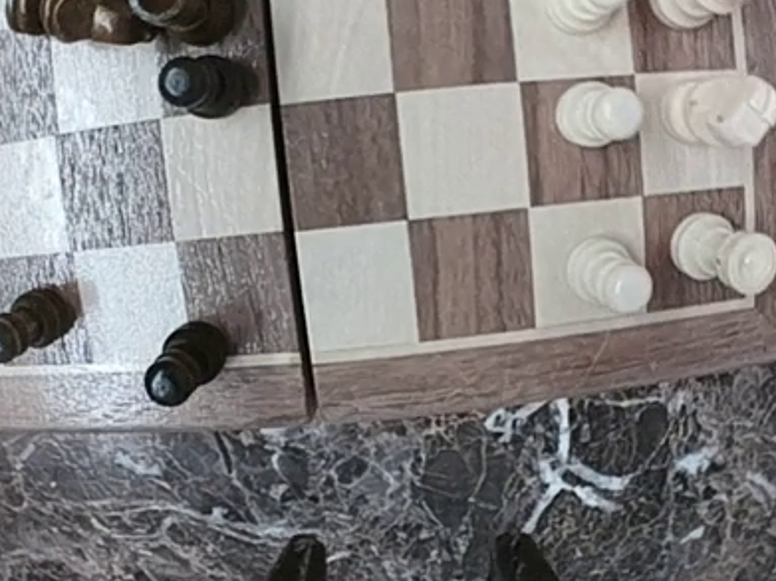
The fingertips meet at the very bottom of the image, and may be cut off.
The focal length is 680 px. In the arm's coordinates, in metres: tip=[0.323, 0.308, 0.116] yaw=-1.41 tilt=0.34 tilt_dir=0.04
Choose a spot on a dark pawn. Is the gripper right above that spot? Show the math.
Dark pawn: pixel (197, 348)
Going straight down, the gripper lands at: (397, 390)
Error right in the image ≈ -0.048 m
Error up in the image ≈ 0.014 m
Image right, in the arm's axes = (cos(yaw), sin(yaw)) = (cos(-1.41), sin(-1.41)) = (0.160, -0.987)
Image up, in the arm's axes = (-sin(yaw), cos(yaw)) = (0.987, 0.160)
Move = error right × image right + error up × image up = -0.048 × (0.160, -0.987) + 0.014 × (0.987, 0.160) = (0.006, 0.050) m
Goal = tip + move = (0.323, 0.308) + (0.006, 0.050) = (0.329, 0.358) m
Distance to move = √(0.006² + 0.050²) = 0.050 m
Lined up (within 0.02 m)? 0.050 ≥ 0.02, so no
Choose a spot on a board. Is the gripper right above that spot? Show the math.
Board: pixel (378, 223)
Going straight down, the gripper lands at: (397, 390)
Error right in the image ≈ -0.004 m
Error up in the image ≈ 0.042 m
Image right, in the arm's axes = (cos(yaw), sin(yaw)) = (cos(-1.41), sin(-1.41)) = (0.160, -0.987)
Image up, in the arm's axes = (-sin(yaw), cos(yaw)) = (0.987, 0.160)
Move = error right × image right + error up × image up = -0.004 × (0.160, -0.987) + 0.042 × (0.987, 0.160) = (0.041, 0.011) m
Goal = tip + move = (0.323, 0.308) + (0.041, 0.011) = (0.364, 0.319) m
Distance to move = √(0.041² + 0.011²) = 0.042 m
Lined up (within 0.02 m)? 0.042 ≥ 0.02, so no
